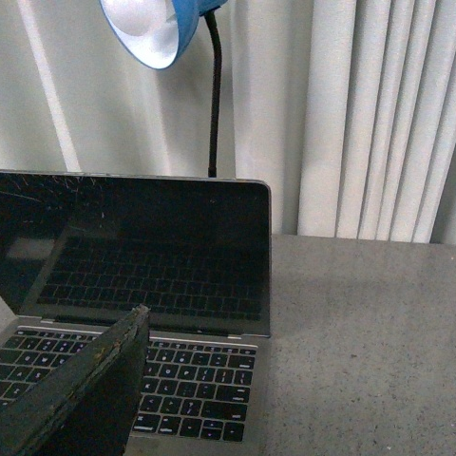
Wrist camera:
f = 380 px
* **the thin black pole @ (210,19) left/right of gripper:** left
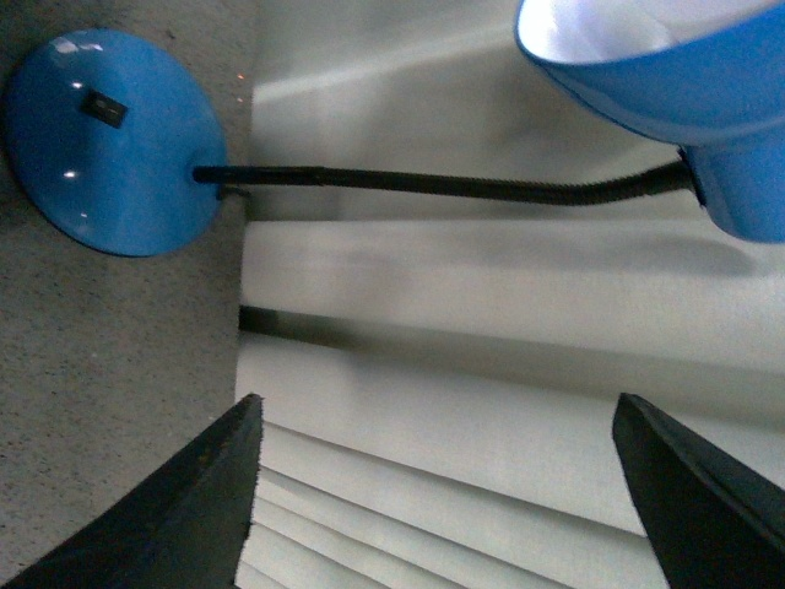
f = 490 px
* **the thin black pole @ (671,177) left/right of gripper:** right
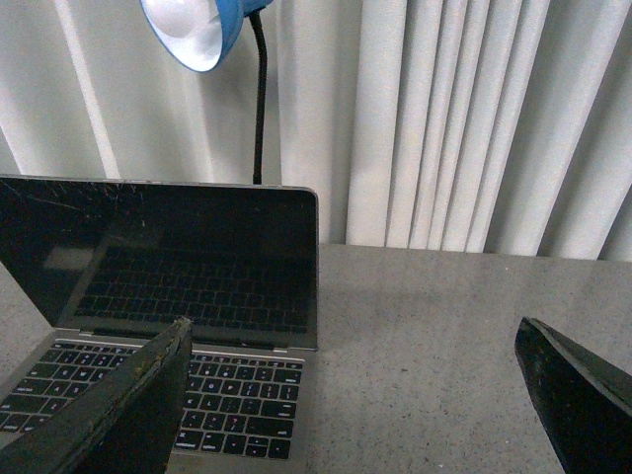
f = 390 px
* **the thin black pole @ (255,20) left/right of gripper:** left
